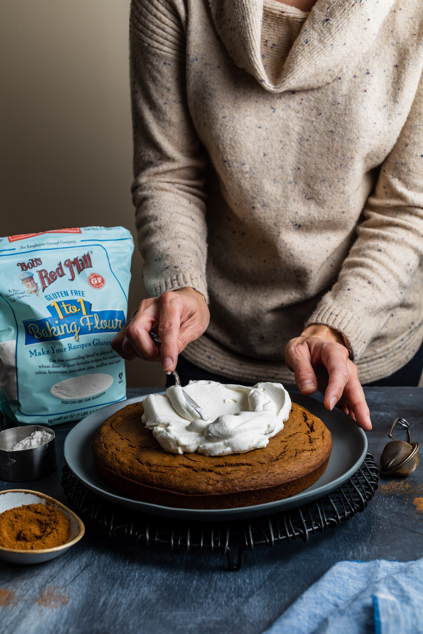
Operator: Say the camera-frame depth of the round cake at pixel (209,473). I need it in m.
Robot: 0.580 m.
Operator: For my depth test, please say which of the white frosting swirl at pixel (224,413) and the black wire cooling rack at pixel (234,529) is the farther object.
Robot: The white frosting swirl.
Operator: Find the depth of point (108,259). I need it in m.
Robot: 0.850 m.
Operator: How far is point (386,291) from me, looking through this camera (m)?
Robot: 0.905 m.
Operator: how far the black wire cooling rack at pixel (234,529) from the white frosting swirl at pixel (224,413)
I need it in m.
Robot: 0.130 m.
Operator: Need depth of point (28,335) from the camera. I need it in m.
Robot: 0.788 m.
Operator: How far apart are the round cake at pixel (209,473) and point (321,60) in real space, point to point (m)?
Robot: 0.589 m.
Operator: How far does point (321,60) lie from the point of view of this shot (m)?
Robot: 0.867 m.
